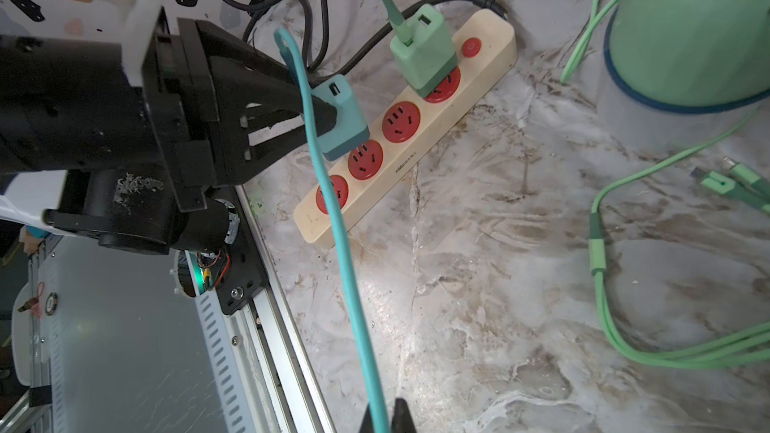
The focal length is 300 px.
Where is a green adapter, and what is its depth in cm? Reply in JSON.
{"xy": [421, 46], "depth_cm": 22.0}
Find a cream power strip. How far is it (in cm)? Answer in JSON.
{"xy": [409, 128], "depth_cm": 26.2}
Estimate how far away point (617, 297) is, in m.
0.206
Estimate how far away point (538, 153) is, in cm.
24.3
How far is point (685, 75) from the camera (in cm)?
14.4
